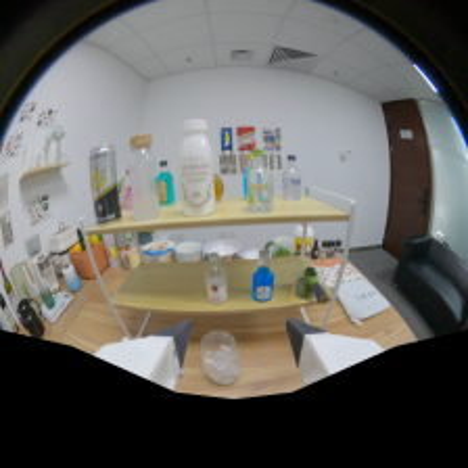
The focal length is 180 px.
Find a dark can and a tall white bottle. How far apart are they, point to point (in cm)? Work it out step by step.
Dark can: pixel (103, 182), depth ≈ 24.2 cm
Tall white bottle: pixel (195, 168), depth ≈ 24.1 cm
Offset in the image plane ≈ 16.8 cm
Depth offset = 24.2 − 24.1 = 0.1 cm
Straight-line distance = √(offset in the image plane² + depth offset²) = √(16.8² + 0.1²) = 16.8 cm
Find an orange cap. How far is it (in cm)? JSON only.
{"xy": [141, 141], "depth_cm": 23.0}
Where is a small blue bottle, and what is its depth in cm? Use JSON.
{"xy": [166, 184], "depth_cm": 35.8}
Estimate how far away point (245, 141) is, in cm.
184.4
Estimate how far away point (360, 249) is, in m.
2.343
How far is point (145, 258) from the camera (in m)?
0.699
